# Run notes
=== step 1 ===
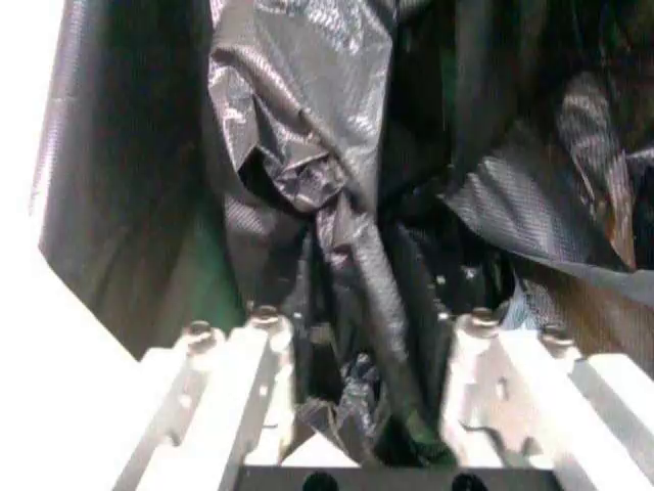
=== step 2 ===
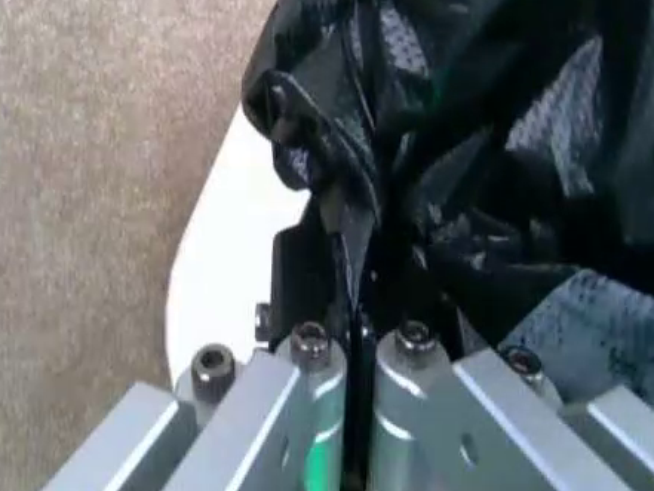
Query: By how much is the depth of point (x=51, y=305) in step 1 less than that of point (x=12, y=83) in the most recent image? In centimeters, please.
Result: 12
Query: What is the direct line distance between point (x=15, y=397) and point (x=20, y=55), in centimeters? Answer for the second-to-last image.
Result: 17
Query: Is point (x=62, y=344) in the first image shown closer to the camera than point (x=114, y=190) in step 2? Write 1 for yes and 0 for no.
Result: 1
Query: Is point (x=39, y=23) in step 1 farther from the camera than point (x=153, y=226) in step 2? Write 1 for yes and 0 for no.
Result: 0
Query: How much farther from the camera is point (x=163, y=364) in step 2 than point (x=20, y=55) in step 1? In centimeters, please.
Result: 18
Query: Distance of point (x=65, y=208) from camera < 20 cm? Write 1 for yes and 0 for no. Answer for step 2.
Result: 0
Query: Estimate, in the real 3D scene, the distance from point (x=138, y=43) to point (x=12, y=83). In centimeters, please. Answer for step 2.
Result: 10
